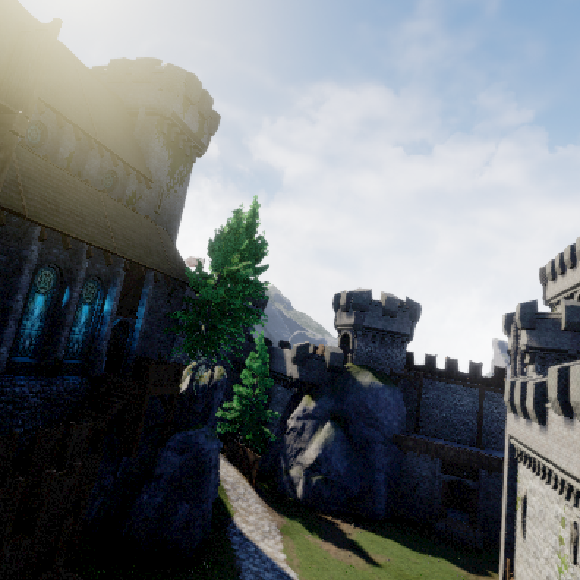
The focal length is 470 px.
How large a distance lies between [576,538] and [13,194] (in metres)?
24.6

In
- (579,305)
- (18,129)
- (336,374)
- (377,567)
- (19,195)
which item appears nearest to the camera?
(18,129)

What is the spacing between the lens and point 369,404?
4177cm

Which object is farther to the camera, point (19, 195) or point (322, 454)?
point (322, 454)

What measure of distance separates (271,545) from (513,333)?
27.0 meters

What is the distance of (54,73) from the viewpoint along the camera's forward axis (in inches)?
864

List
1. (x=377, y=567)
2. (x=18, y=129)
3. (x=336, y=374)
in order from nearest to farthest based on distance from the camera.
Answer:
1. (x=18, y=129)
2. (x=377, y=567)
3. (x=336, y=374)

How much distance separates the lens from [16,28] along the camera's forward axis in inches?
338

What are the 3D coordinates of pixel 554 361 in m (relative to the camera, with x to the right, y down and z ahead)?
(18.88, 4.78, 36.94)

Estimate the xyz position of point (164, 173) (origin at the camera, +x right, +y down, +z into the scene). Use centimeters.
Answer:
(-892, -828, 3163)

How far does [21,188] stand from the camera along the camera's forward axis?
16808 millimetres

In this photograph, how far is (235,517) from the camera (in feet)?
102

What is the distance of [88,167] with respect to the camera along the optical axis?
78.2 feet

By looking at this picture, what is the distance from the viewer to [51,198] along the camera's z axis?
61.2 feet

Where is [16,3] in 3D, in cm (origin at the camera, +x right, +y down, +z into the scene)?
(-1388, -1450, 2085)

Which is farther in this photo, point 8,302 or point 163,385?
point 163,385

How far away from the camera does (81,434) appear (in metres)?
16.3

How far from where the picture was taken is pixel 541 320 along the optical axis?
37.7 m

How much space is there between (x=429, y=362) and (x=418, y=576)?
71.8ft

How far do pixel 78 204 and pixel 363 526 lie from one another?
2912cm

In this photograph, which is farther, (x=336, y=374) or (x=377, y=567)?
(x=336, y=374)

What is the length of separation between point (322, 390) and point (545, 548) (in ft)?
70.5

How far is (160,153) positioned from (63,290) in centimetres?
1442
